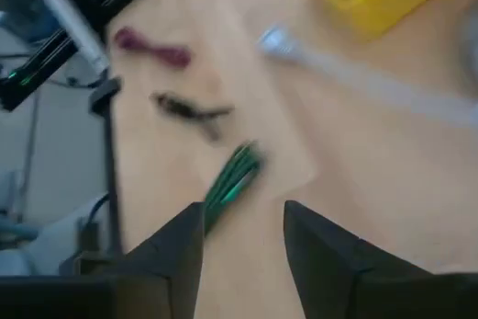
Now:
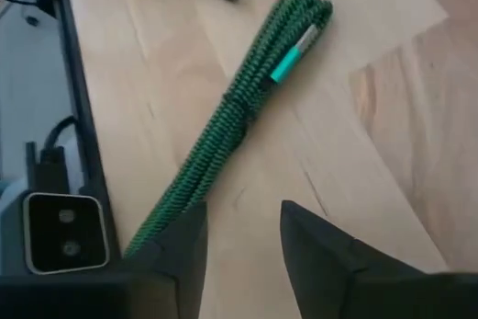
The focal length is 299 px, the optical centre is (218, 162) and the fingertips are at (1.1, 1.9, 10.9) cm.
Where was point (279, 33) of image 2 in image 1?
[230, 175]
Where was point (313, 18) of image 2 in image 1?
[248, 169]
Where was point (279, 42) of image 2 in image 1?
[229, 181]
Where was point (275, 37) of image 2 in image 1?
[228, 177]
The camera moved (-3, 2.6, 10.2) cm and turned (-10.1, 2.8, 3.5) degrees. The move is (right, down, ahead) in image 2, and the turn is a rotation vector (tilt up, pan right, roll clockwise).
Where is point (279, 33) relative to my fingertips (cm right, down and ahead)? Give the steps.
Match in image 1: (230, 175)
Lens distortion: small
Corrected for the turn = (230, 175) rotated by (10.1, -2.8, -3.5) degrees = (215, 122)
Parallax in y = 122 - 33 = 89 px
Pixels from centre = 122 - 162 = -40 px
Depth = (focal length * move down - pixels from centre * move ahead) / parallax = (299 * 2.6 - (-40) * 10.2) / 89 = (777.4 - (-408)) / 89 = 1185.4 / 89 = 13.3 cm
Right of the camera = (x - centre x) * depth / focal length = (279 - 218) * 13.3 / 299 = 2.7 cm
Down from the camera = (y - centre y) * depth / focal length = (33 - 162) * 13.3 / 299 = -5.7 cm
Offset = (right, down, depth) - fingertips = (2.7, -5.7, 13.3) - (1.1, 1.9, 10.9) = (1.6, -7.6, 2.4) cm
Between the fingers? no
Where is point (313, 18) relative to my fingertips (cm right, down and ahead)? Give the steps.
Match in image 1: (248, 169)
Lens distortion: small
Corrected for the turn = (248, 169) rotated by (10.1, -2.8, -3.5) degrees = (232, 115)
Parallax in y = 115 - 18 = 97 px
Pixels from centre = 115 - 162 = -47 px
Depth = (focal length * move down - pixels from centre * move ahead) / parallax = (299 * 2.6 - (-47) * 10.2) / 97 = (777.4 - (-479.4)) / 97 = 1256.8 / 97 = 13.0 cm
Right of the camera = (x - centre x) * depth / focal length = (313 - 218) * 13.0 / 299 = 4.1 cm
Down from the camera = (y - centre y) * depth / focal length = (18 - 162) * 13.0 / 299 = -6.3 cm
Offset = (right, down, depth) - fingertips = (4.1, -6.3, 13.0) - (1.1, 1.9, 10.9) = (3.0, -8.2, 2.1) cm
Between the fingers? no
